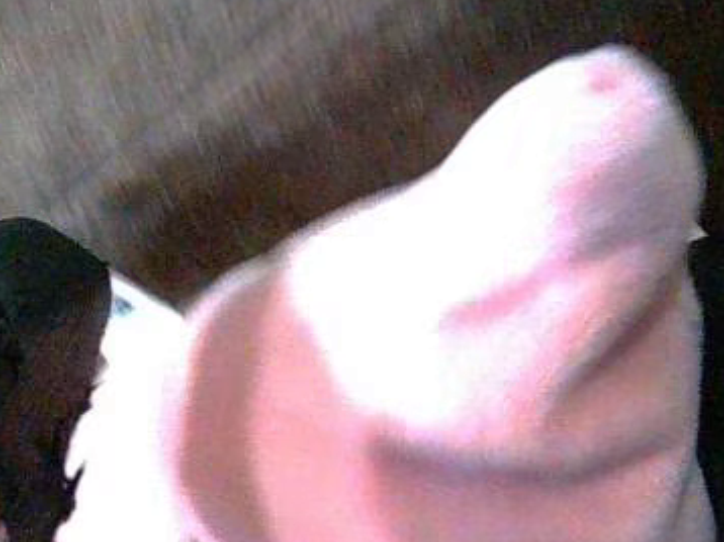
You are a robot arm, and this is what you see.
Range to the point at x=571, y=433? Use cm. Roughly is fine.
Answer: about 7cm
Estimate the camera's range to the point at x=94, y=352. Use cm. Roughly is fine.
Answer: about 9cm
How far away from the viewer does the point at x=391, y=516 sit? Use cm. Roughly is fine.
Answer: about 7cm
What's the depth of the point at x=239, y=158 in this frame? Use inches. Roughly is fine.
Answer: about 5in
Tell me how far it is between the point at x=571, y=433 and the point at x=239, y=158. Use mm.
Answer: about 61mm
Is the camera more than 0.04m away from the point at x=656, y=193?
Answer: yes
